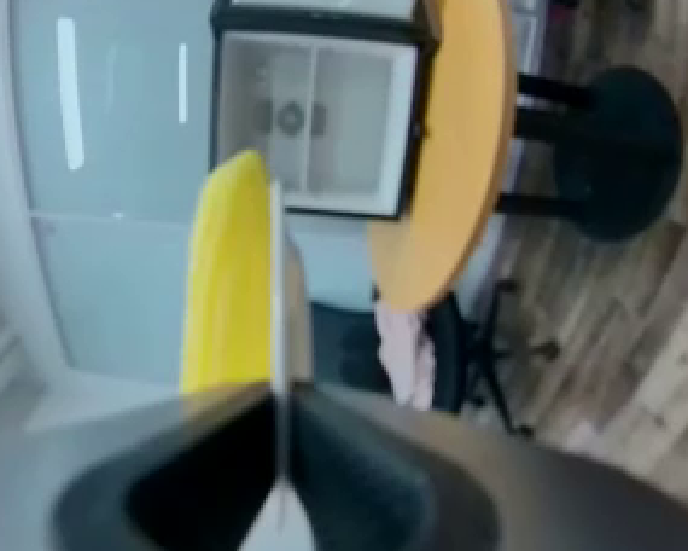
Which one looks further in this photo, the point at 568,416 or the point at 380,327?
the point at 380,327

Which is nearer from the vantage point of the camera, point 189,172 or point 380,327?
point 189,172

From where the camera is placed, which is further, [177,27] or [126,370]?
[126,370]

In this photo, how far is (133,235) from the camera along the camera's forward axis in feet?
4.897

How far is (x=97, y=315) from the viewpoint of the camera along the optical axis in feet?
5.610

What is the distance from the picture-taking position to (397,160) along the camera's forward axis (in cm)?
79.4

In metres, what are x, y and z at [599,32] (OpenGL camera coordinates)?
(0.924, 0.779, -0.985)

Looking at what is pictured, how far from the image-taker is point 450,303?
1.290 meters

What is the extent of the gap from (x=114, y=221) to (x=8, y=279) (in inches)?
34.85

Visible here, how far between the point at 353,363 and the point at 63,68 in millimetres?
1821

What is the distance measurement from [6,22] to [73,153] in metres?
0.692

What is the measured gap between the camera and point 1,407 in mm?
1733

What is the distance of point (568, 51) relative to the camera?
115.3cm

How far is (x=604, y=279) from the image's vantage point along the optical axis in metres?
1.073

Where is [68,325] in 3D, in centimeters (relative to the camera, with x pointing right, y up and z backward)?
(-154.1, -34.0, -173.5)

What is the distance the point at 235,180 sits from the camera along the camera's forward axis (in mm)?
135

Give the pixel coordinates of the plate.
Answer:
(278,337)

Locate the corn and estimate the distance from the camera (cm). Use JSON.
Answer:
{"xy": [223, 291], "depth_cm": 13.6}

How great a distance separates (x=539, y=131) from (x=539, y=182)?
74.8cm
